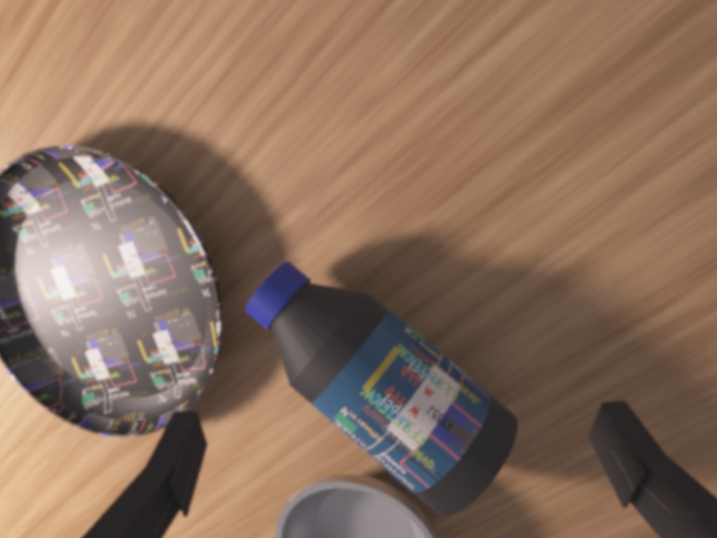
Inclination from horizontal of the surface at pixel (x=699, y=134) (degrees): 0 deg
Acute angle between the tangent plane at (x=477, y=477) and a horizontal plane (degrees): 19 deg
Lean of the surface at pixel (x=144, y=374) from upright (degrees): 90 deg
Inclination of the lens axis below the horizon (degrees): 71 deg
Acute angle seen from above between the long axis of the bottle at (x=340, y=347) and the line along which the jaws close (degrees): 39 deg
